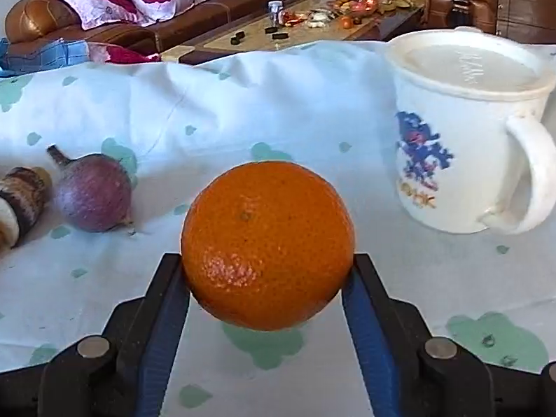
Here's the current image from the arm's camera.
bigger irl: the tangerine at column 267, row 238 or the white mug at column 473, row 93?
Answer: white mug
In the photo, is the white mug at column 473, row 93 right or left of the tangerine at column 267, row 238?
Answer: right
Direction in the image for moving the white mug at column 473, row 93 to the tangerine at column 267, row 238? Answer up or down.
Answer: down
Imagine the robot picked up the white mug at column 473, row 93 and placed it at the tangerine at column 267, row 238. Would it have moved the object closer to the camera or farther from the camera?
Answer: closer
